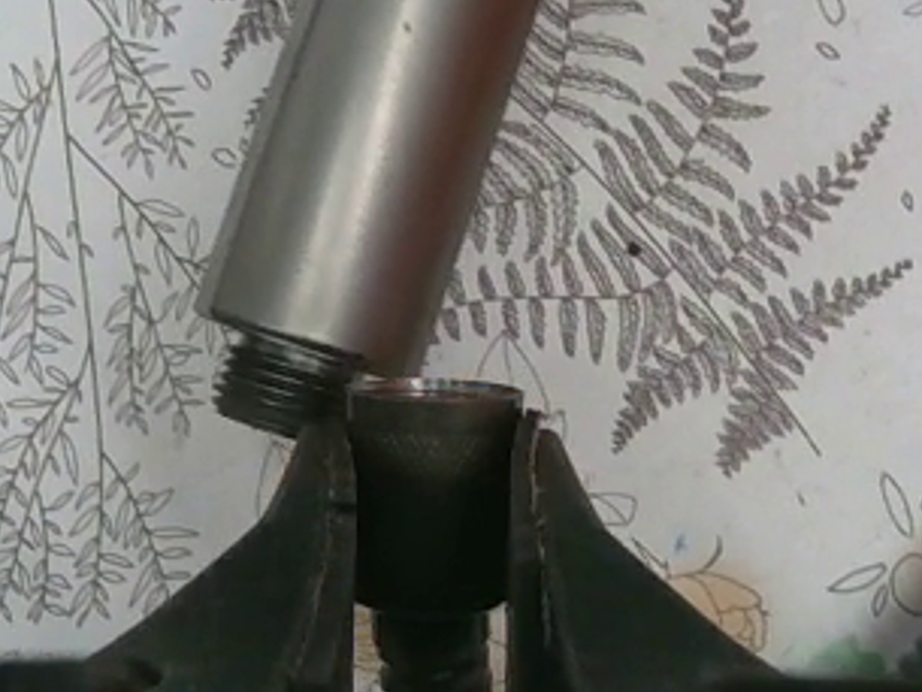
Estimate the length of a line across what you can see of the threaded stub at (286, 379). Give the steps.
Real size ≈ 1.2 cm
Edge pixels: (274, 429), (296, 341)
Apparent size = √((296 - 274)² + (429 - 341)²) = 91 px
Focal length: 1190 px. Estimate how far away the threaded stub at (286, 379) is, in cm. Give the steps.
Depth = focal length · real size / apparent size = 1190 · 1.2 / 91 = 15.7 cm
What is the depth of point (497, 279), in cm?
21.6
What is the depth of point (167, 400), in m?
0.22
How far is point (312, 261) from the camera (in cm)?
15.4
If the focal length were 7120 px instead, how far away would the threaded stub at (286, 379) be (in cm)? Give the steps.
Depth = focal length · real size / apparent size = 7120 · 1.2 / 91 = 93.9 cm
